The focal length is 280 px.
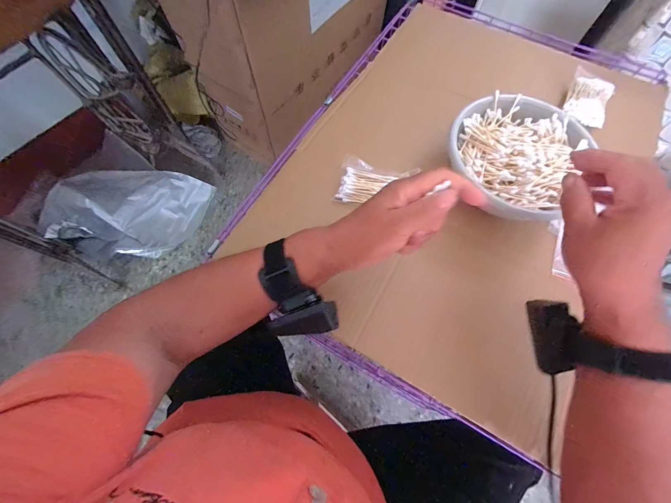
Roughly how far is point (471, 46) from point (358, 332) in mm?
572

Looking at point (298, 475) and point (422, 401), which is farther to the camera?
point (422, 401)

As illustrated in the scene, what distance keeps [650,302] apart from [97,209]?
3.702ft

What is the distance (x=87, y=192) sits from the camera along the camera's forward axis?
819 millimetres

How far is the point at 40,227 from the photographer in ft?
2.607

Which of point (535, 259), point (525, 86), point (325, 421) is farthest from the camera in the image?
point (525, 86)

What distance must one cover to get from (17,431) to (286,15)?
35.27 inches

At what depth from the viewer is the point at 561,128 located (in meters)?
0.378

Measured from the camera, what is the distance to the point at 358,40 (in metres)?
1.042

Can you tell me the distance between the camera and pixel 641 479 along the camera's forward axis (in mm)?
210

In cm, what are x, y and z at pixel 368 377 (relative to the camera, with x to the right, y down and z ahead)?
(10.2, 38.6, 86.8)

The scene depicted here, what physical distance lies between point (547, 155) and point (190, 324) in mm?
454

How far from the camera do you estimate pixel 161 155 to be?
3.200 feet

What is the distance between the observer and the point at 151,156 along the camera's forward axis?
3.154 ft

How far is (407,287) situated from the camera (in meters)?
0.410

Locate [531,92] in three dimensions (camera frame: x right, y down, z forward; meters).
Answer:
(0.350, -0.284, 0.509)

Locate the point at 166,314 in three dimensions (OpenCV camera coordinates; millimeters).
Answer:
(-150, 56, 252)

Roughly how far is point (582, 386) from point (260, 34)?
0.886 meters

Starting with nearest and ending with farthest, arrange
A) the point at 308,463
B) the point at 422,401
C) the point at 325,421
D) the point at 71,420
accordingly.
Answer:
the point at 71,420 → the point at 308,463 → the point at 325,421 → the point at 422,401

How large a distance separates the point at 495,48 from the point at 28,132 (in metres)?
1.150

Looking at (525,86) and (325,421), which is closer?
(325,421)

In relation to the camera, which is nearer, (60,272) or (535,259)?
(535,259)

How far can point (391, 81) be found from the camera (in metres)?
0.515
